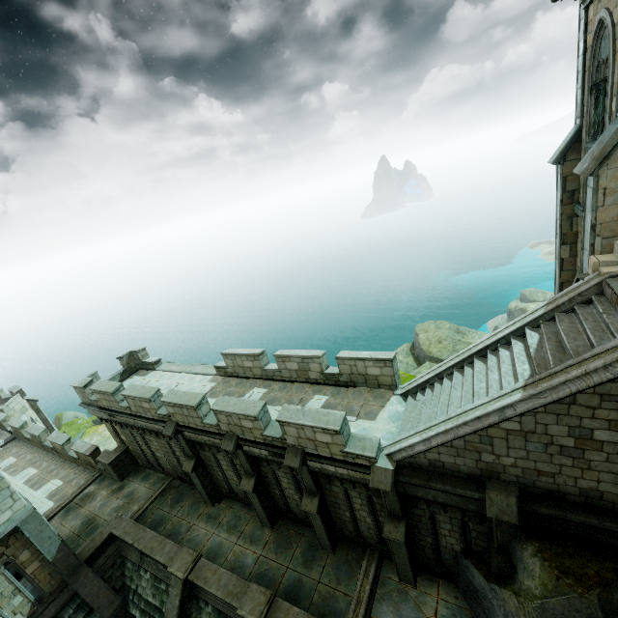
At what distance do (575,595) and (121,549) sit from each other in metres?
16.7

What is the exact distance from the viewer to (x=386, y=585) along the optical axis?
33.6ft

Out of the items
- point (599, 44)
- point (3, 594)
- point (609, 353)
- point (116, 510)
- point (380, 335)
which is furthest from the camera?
point (380, 335)

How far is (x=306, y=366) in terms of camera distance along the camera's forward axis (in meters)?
13.1

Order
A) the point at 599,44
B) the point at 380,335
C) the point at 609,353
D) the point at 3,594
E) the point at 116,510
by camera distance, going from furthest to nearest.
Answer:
the point at 380,335
the point at 116,510
the point at 3,594
the point at 599,44
the point at 609,353

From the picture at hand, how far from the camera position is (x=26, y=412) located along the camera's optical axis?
30.2 m

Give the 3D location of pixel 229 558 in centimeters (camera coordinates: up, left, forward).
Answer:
(-986, 315, 1220)

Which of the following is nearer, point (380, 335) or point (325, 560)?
point (325, 560)

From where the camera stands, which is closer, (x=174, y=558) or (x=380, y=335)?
(x=174, y=558)

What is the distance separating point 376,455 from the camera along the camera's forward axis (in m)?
8.56

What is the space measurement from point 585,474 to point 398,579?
744 centimetres

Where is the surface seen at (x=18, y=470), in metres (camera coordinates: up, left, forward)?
(-11.34, 20.35, 21.67)

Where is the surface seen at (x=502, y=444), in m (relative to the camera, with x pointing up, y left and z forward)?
(-3.00, -4.28, 6.84)

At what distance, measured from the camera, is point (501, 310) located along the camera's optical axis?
208 feet

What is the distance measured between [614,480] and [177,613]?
1398 cm

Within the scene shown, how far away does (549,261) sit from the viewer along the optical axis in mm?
68000

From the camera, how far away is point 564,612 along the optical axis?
6.32m

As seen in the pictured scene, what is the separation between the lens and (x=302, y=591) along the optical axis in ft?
34.6

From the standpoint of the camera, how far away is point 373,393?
460 inches

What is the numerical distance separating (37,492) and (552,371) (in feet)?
88.9

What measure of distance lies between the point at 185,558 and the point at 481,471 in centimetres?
1134

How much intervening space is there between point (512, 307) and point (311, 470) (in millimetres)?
48370

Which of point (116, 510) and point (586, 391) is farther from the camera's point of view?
point (116, 510)
